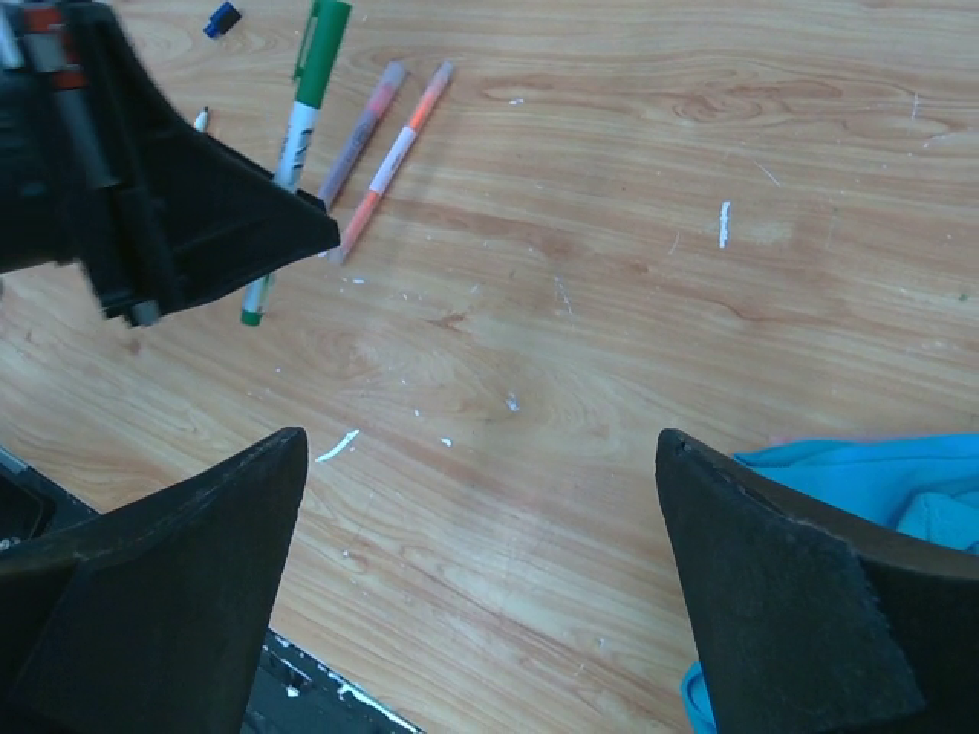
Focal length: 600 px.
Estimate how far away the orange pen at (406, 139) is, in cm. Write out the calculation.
Real size ≈ 15.5 cm
Edge pixels: (334, 261), (451, 64)
Size in the image = √((451 − 334)² + (261 − 64)²) = 229 px
Depth = focal length × real size ÷ size in the image = 600 × 15.5 ÷ 229 = 40.6 cm
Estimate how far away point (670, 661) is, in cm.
26.3
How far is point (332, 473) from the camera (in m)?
0.35
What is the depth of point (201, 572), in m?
0.10
